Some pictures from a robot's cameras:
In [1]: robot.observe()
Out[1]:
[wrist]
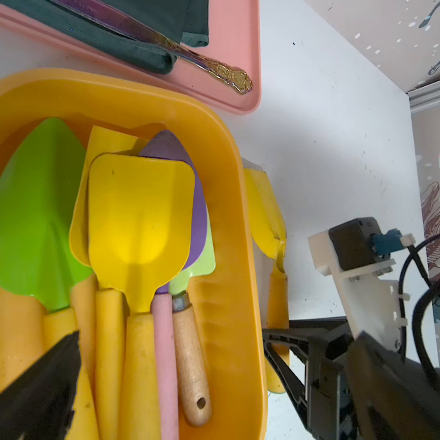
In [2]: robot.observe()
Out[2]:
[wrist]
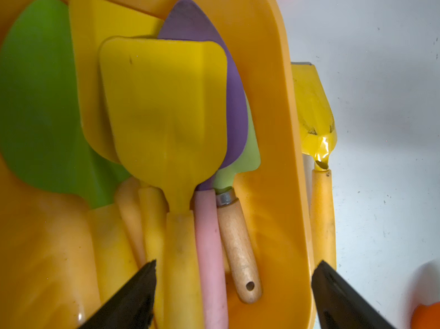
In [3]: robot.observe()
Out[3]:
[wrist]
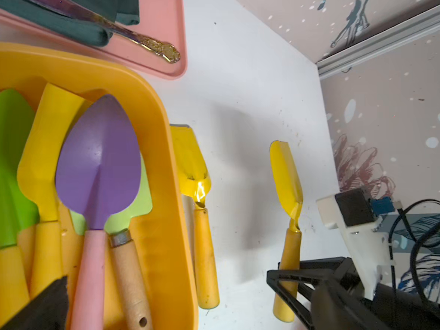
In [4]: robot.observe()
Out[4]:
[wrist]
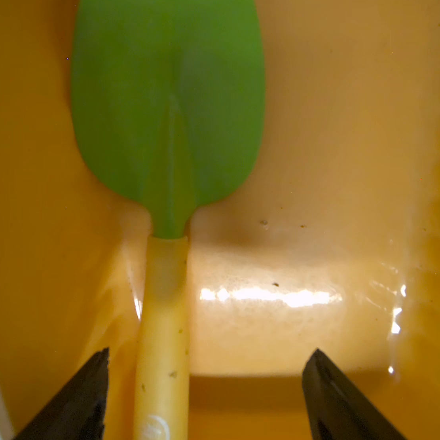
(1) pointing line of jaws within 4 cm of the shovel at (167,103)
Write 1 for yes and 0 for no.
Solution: 0
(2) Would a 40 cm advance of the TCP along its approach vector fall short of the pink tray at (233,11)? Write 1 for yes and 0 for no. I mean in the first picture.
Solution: 0
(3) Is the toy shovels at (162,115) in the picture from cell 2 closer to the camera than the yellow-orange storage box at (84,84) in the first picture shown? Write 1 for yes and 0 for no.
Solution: 1
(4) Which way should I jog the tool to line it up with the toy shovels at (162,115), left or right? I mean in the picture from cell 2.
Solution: Left
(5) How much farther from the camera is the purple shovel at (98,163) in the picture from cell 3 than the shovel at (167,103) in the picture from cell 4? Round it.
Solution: 13 cm
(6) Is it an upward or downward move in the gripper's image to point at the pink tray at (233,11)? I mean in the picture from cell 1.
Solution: Up
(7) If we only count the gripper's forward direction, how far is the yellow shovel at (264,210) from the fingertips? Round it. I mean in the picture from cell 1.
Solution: About 17 cm
